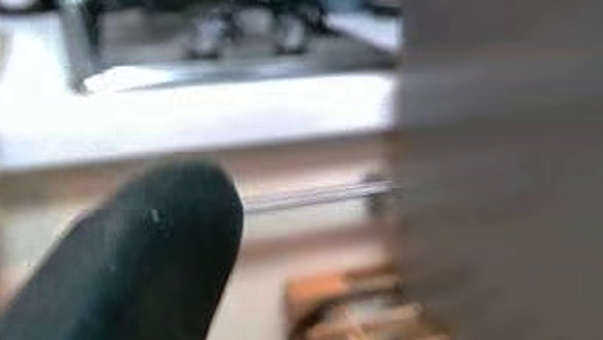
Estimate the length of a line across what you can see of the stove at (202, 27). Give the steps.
Actual span ≈ 25.7 cm
Endpoints: (64, 39), (326, 18)
Span in the image = √((326 - 64)² + (39 - 18)²) = 263 px
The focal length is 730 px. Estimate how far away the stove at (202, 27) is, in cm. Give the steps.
Distance = focal length × actual span / span in the image = 730 × 25.7 / 263 = 71.3 cm
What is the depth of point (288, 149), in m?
0.571
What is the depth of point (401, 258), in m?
0.593
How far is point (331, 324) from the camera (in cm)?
56.4
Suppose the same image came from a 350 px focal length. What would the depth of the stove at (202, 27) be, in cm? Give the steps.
Distance = focal length × actual span / span in the image = 350 × 25.7 / 263 = 34.2 cm
